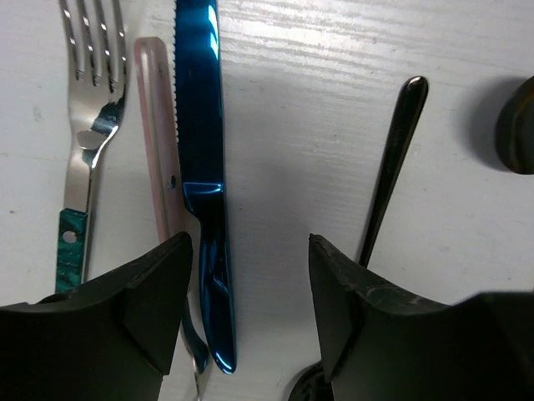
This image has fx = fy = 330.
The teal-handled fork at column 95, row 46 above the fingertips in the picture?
Yes.
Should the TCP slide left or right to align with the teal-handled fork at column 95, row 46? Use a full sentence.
Relative to the end effector, the teal-handled fork at column 95, row 46 falls on the left.
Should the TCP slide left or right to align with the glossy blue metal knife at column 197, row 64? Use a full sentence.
Relative to the end effector, the glossy blue metal knife at column 197, row 64 falls on the left.
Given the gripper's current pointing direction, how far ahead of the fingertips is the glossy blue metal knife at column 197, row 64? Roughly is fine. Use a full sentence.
Ignoring sideways offset, the glossy blue metal knife at column 197, row 64 is ahead of the fingertips along the tool axis by 4 cm.
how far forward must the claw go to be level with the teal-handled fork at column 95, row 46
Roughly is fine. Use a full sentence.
The approach depth from the fingertips to the teal-handled fork at column 95, row 46 is about 5 cm.
